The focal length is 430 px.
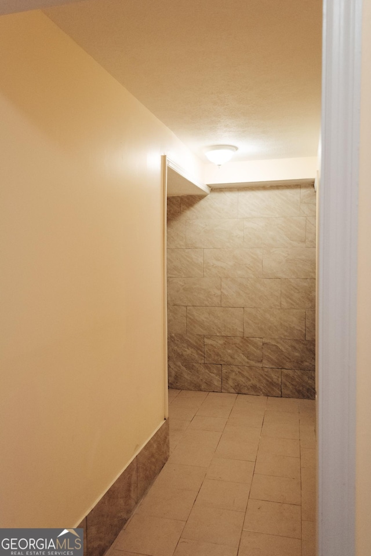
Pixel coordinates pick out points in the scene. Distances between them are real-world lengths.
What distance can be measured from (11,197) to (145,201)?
144 cm

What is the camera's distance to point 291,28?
76.9 inches

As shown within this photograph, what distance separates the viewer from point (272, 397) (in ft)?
16.4

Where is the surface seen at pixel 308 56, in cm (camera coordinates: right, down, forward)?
(64, -114, 222)

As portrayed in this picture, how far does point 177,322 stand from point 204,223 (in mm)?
1238

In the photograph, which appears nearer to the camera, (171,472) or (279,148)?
(171,472)

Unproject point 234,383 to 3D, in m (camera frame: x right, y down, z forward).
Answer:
(0.58, 1.24, 5.10)

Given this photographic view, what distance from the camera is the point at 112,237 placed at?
2496 millimetres

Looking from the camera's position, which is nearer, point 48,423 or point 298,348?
point 48,423

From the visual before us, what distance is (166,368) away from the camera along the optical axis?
3.41 m

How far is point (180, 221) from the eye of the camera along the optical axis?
5195 mm

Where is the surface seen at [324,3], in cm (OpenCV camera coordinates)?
(28, -55, 87)

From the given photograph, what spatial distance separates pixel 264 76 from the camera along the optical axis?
249 cm

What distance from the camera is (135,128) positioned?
281cm

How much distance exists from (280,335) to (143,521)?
283cm

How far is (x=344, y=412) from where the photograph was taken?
0.86 metres

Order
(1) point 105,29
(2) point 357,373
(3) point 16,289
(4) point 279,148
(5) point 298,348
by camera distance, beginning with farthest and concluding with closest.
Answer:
(5) point 298,348
(4) point 279,148
(1) point 105,29
(3) point 16,289
(2) point 357,373

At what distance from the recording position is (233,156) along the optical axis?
4.51 meters

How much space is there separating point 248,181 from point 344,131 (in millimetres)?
4045

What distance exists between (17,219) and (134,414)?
1.61 metres

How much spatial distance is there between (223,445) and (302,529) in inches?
48.3

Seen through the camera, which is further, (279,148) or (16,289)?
(279,148)

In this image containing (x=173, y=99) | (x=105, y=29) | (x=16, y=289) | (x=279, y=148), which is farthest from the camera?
(x=279, y=148)
